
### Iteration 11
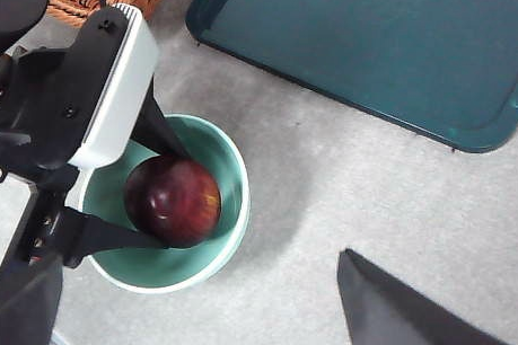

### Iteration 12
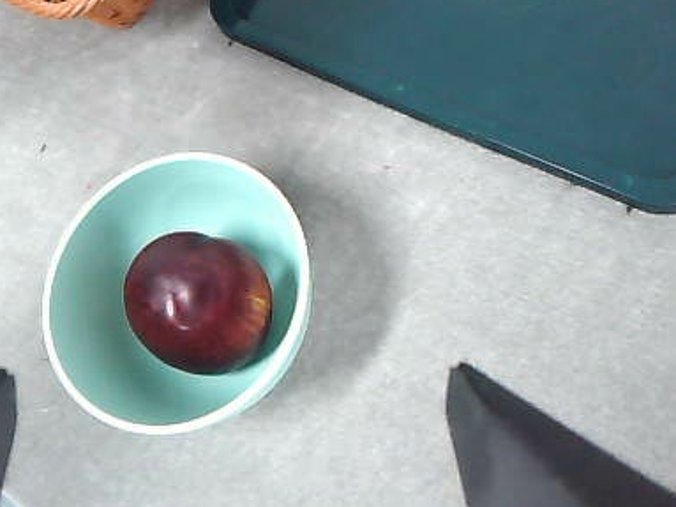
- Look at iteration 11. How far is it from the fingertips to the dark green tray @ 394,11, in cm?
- The separation between the fingertips and the dark green tray @ 394,11 measures 32.0 centimeters.
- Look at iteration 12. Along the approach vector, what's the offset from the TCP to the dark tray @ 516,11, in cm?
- Counting only the direction the gripper points, the dark tray @ 516,11 is ahead of the jaw tips by 28.2 centimeters.
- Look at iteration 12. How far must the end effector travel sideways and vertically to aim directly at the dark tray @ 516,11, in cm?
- For a straight-on approach to the dark tray @ 516,11, shift the end effector 13.5 centimeters to the right and 1.9 centimeters up.
